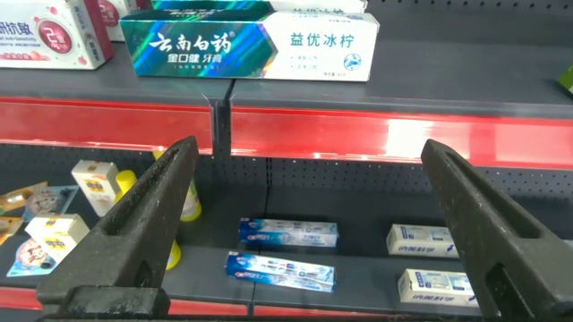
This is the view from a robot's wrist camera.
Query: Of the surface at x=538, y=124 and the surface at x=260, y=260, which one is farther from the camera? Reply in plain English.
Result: Between the surface at x=538, y=124 and the surface at x=260, y=260, the one that lies farther from the camera is the surface at x=260, y=260.
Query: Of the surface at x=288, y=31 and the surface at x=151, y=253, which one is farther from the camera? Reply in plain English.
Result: Between the surface at x=288, y=31 and the surface at x=151, y=253, the one that lies farther from the camera is the surface at x=288, y=31.
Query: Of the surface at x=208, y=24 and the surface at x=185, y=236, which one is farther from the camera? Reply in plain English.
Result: Between the surface at x=208, y=24 and the surface at x=185, y=236, the one that lies farther from the camera is the surface at x=185, y=236.
